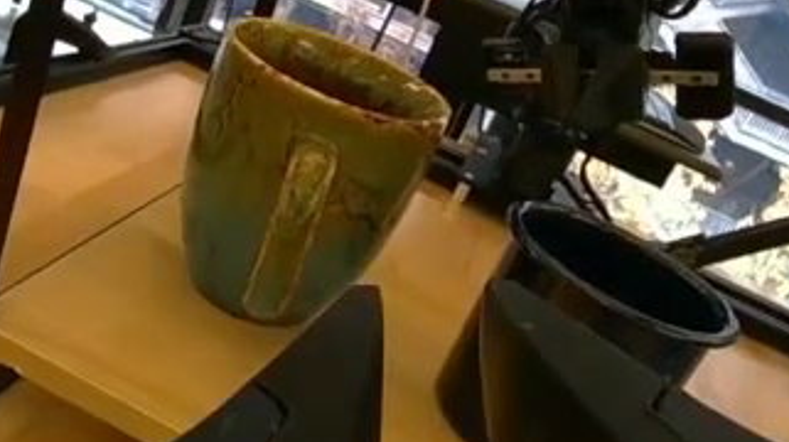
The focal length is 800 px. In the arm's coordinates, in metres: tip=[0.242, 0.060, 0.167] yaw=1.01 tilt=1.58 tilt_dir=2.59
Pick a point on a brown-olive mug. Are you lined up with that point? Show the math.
Brown-olive mug: pixel (293, 173)
Where the gripper would land if it went straight down: below the image
Gap right in the image ≈ -0.014 m
Gap up in the image ≈ 0.179 m
Image right, in the arm's axes = (cos(yaw), sin(yaw)) = (cos(1.01), sin(1.01)) = (0.532, 0.847)
Image up, in the arm's axes = (-sin(yaw), cos(yaw)) = (-0.847, 0.532)
Move = gap right × image right + gap up × image up = -0.014 × (0.532, 0.847) + 0.179 × (-0.847, 0.532) = (-0.159, 0.083) m
New position = tip + move = (0.242, 0.060) + (-0.159, 0.083) = (0.083, 0.143) m
Distance to move = √((-0.159)² + 0.083²) = 0.179 m
Lined up (within 0.02 m)? 0.179 ≥ 0.02, so no
